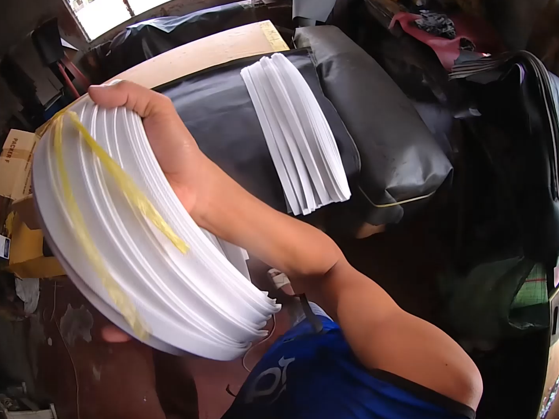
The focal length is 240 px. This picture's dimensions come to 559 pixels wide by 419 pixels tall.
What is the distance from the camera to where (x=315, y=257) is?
291 millimetres

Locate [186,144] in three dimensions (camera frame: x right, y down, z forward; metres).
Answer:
(-0.068, -0.048, 0.165)

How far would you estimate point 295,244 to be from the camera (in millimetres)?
274

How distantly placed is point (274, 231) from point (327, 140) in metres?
0.50

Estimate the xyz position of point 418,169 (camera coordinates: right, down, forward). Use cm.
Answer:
(45.5, -12.7, 68.7)

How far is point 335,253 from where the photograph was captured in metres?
0.31

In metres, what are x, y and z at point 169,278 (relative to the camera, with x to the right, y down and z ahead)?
(-0.079, 0.050, 0.157)

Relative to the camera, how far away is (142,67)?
1.13 m

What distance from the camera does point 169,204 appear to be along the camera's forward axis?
0.496ft

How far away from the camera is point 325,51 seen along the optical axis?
36.38 inches

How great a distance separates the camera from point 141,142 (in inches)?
5.62

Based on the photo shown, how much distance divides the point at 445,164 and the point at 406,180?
0.670 feet

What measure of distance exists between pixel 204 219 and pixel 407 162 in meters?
0.69

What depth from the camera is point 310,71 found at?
893 millimetres

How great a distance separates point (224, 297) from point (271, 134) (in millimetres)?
595

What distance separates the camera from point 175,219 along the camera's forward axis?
154 millimetres
